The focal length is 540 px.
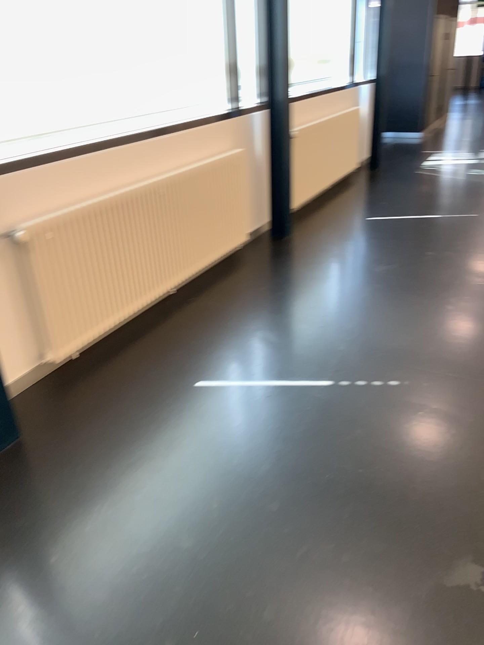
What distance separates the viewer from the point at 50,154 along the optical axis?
2.80m

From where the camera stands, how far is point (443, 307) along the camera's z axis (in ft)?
11.3

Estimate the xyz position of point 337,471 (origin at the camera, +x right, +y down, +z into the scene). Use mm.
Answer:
(387, 623, 2148)

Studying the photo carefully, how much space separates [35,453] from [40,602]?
755mm

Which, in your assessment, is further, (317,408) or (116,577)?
(317,408)

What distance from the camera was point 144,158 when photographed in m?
3.42

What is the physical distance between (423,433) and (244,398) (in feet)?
2.75

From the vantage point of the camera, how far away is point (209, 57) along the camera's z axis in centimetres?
415

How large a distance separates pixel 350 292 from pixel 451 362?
3.39 ft

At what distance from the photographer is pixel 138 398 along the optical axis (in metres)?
2.68

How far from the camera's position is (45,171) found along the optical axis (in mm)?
2744

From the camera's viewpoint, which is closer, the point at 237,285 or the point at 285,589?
the point at 285,589

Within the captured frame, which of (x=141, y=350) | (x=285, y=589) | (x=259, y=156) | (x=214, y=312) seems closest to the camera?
(x=285, y=589)

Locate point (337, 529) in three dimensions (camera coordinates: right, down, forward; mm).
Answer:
(340, 751, 1887)

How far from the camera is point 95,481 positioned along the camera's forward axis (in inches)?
84.8

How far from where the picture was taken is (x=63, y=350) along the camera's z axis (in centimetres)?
292

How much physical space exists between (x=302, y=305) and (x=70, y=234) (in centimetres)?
155

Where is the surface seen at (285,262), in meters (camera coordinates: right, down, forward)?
(0.35, -0.43, 4.33)

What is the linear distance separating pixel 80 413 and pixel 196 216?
1826 mm

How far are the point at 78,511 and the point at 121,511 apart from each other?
0.16 meters

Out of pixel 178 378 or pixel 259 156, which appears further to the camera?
pixel 259 156

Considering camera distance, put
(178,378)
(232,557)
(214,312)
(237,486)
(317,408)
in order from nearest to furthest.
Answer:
(232,557) → (237,486) → (317,408) → (178,378) → (214,312)

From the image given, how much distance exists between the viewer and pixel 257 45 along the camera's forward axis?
171 inches
